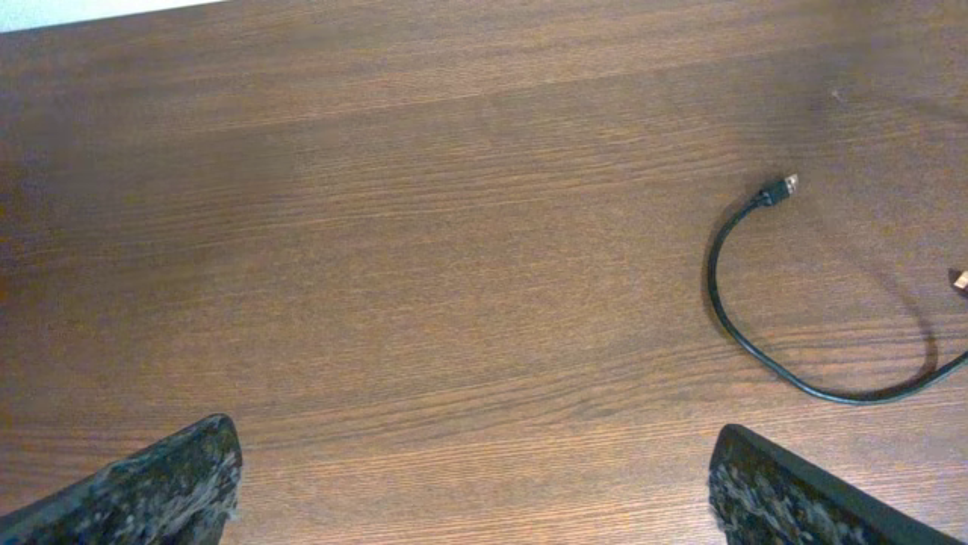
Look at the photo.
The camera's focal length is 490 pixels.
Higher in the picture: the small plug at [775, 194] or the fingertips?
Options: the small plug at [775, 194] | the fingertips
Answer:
the small plug at [775, 194]
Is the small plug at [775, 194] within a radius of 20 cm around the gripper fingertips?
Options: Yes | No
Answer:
No
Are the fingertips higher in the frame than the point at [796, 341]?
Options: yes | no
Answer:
no
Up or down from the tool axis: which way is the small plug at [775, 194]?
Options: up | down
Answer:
down
